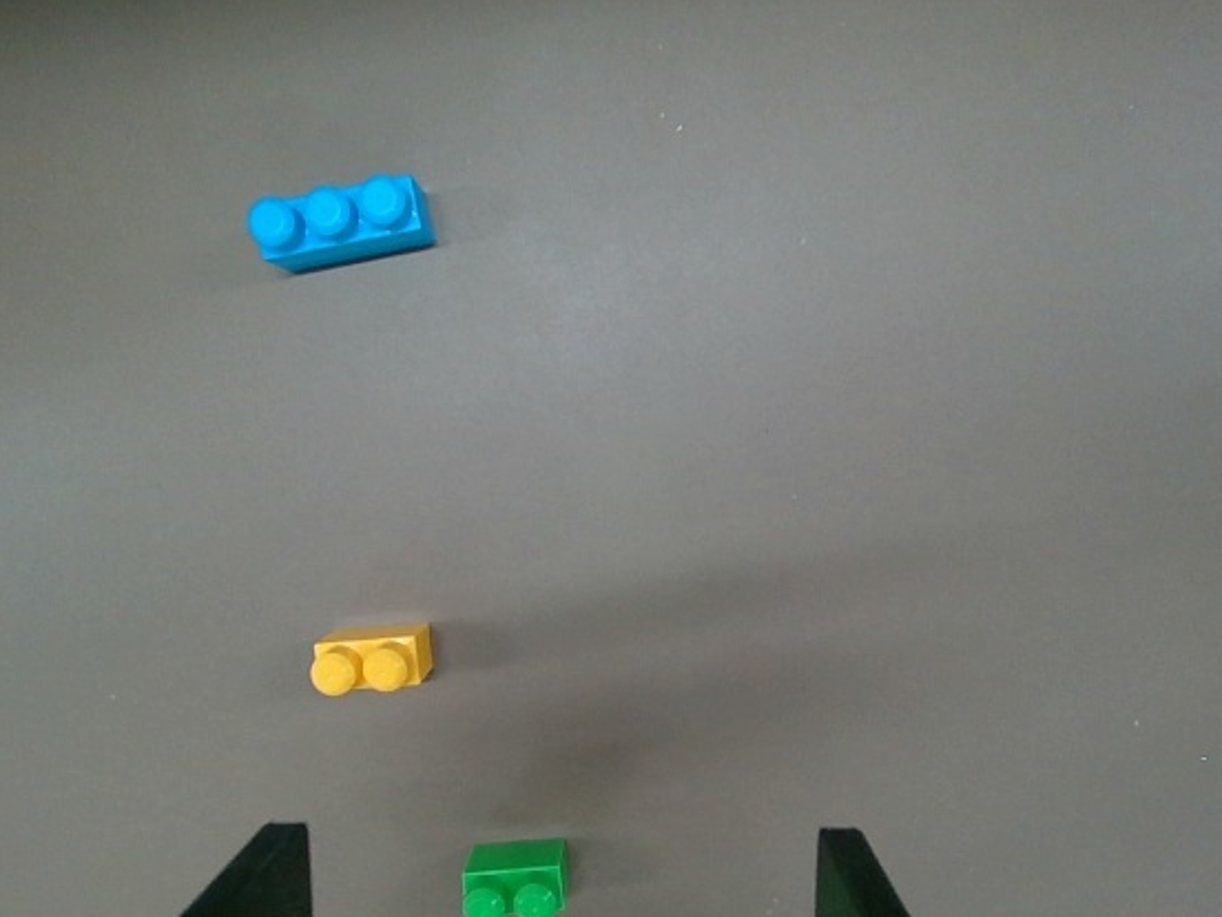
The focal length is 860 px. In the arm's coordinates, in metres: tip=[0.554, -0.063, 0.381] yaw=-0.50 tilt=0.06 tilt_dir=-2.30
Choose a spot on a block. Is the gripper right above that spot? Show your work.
Block: pixel (373, 661)
Going straight down, the gripper lands at: (614, 529)
Error right in the picture ≈ -0.143 m
Error up in the picture ≈ -0.066 m
Picture right, in the arm's axes = (cos(yaw), sin(yaw)) = (cos(-0.50), sin(-0.50)) = (0.878, -0.479)
Picture up, in the arm's axes = (-sin(yaw), cos(yaw)) = (0.479, 0.878)
Move = error right × picture right + error up × picture up = -0.143 × (0.878, -0.479) + (-0.066) × (0.479, 0.878) = (-0.157, 0.011) m
Goal = tip + move = (0.554, -0.063) + (-0.157, 0.011) = (0.397, -0.052) m
Length of the move = √((-0.157)² + 0.011²) = 0.157 m
Lined up (within 0.02 m)? 0.157 ≥ 0.02, so no
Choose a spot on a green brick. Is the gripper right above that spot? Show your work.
Green brick: pixel (516, 880)
Going straight down, the gripper lands at: (614, 529)
Error right in the picture ≈ -0.065 m
Error up in the picture ≈ -0.211 m
Picture right, in the arm's axes = (cos(yaw), sin(yaw)) = (cos(-0.50), sin(-0.50)) = (0.878, -0.479)
Picture up, in the arm's axes = (-sin(yaw), cos(yaw)) = (0.479, 0.878)
Move = error right × picture right + error up × picture up = -0.065 × (0.878, -0.479) + (-0.211) × (0.479, 0.878) = (-0.158, -0.154) m
Goal = tip + move = (0.554, -0.063) + (-0.158, -0.154) = (0.396, -0.217) m
Length of the move = √((-0.158)² + (-0.154)²) = 0.221 m
Lined up (within 0.02 m)? 0.221 ≥ 0.02, so no
